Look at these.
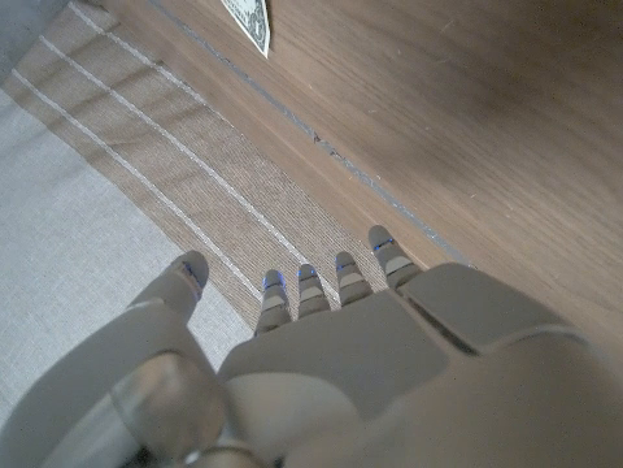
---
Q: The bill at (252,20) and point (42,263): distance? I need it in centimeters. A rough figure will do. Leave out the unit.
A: 74
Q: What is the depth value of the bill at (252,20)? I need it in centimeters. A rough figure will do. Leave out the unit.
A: 22
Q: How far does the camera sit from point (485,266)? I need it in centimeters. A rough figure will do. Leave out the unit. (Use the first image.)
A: 24
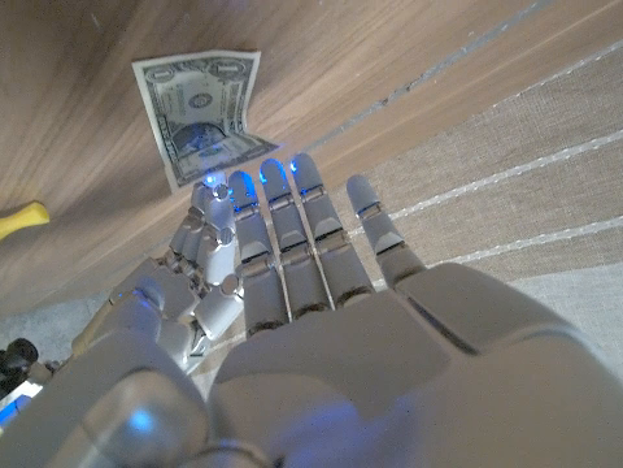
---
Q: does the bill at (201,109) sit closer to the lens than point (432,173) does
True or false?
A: True.
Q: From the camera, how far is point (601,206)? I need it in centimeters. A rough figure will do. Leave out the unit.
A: 45
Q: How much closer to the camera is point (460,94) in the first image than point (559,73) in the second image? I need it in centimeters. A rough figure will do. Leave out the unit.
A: 30
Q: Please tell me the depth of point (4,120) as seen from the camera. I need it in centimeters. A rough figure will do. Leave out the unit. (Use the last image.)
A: 13
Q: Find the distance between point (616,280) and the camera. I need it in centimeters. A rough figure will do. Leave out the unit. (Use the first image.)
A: 15
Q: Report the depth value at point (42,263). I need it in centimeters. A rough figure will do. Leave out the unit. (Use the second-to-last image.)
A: 63
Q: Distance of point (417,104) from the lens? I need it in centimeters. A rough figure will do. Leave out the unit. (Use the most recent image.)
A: 33
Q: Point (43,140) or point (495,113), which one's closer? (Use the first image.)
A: point (495,113)
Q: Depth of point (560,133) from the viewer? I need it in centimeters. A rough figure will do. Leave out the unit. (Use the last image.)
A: 46
